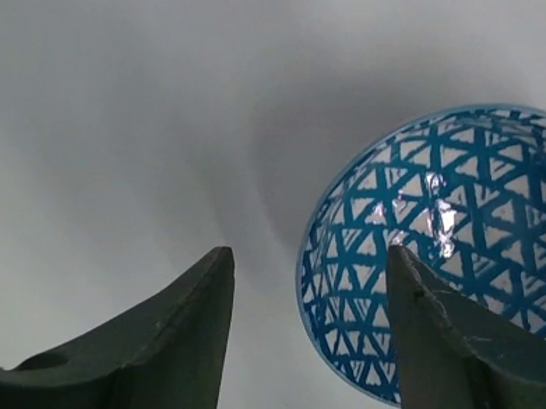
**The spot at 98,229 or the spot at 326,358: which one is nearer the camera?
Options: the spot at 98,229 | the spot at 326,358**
the spot at 326,358

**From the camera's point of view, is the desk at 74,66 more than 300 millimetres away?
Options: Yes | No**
No

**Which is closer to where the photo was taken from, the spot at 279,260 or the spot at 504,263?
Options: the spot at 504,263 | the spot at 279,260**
the spot at 504,263

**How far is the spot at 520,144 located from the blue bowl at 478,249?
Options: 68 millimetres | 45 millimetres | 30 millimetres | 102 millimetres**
45 millimetres

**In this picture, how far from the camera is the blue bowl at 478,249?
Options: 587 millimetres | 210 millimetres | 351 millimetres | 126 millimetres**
210 millimetres

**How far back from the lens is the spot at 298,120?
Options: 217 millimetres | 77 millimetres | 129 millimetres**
217 millimetres

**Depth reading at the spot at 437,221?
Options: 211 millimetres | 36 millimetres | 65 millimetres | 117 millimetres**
211 millimetres

